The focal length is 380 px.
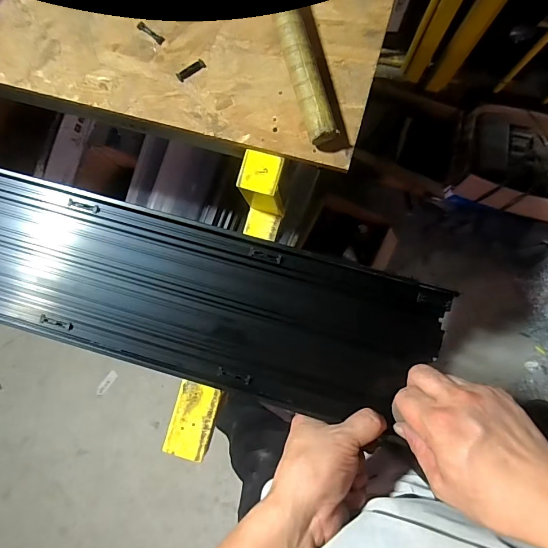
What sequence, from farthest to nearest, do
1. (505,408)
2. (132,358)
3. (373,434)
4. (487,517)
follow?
(132,358) > (373,434) > (505,408) > (487,517)

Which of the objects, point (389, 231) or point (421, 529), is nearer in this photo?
point (421, 529)

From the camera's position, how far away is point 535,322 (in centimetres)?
127.6

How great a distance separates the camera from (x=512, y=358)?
128.0cm

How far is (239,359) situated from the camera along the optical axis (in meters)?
0.37

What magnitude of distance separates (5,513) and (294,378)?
1.63 meters

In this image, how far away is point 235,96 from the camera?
404 millimetres

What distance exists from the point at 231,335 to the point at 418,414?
0.18 metres

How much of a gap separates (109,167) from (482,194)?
1.07 meters

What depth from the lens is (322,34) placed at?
1.315 feet

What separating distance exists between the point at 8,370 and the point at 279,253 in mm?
1435

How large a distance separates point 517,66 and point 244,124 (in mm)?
998

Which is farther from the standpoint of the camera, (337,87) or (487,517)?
(337,87)

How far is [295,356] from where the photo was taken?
377 mm

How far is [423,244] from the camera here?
1310 mm

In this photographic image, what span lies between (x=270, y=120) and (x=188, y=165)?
1.395 feet

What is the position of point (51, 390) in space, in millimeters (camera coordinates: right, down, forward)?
(-796, 419, 1345)

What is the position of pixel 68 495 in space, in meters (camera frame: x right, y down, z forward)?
(-0.706, 0.762, 1.291)

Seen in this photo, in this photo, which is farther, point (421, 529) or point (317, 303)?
point (317, 303)

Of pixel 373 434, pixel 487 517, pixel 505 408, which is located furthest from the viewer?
pixel 373 434

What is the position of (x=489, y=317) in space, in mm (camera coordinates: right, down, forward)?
(745, 149, 1299)

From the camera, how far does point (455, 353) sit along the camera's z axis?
4.185 ft

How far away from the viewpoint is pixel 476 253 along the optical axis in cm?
129.2
